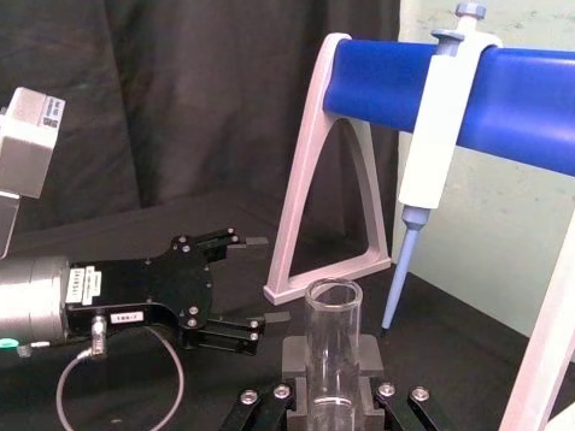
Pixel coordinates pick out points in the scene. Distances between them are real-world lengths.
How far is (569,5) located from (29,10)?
27.38 inches

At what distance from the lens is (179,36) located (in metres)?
0.687

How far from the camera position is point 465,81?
302mm

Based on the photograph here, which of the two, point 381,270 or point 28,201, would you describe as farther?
point 28,201

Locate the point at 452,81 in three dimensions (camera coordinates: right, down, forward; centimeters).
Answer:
(10.6, -8.7, 30.1)

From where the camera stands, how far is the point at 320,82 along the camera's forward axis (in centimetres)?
45.2

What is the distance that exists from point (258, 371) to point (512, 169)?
53.9 cm

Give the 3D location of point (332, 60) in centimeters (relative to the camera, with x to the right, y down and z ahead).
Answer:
(4.3, -14.8, 44.7)

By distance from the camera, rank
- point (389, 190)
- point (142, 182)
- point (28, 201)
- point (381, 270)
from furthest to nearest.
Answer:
point (389, 190), point (142, 182), point (28, 201), point (381, 270)

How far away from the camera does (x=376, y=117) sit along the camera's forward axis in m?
0.401

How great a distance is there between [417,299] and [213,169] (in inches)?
16.32

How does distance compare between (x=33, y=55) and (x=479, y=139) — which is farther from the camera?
(x=33, y=55)

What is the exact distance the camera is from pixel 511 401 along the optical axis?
0.290 m

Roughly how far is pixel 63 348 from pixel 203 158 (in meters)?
0.404

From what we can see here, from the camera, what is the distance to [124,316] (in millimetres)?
321

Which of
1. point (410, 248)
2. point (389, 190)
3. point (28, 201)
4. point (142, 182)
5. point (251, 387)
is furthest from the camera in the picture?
point (389, 190)

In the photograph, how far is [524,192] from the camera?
2.399ft

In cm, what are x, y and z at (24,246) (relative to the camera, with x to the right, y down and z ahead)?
(-35.8, 4.2, 64.8)

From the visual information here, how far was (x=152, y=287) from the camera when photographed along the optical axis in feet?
1.093

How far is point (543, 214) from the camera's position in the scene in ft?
2.351

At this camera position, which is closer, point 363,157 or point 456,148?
point 363,157

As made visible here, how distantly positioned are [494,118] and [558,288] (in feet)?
0.373

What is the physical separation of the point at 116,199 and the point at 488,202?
60.6 centimetres
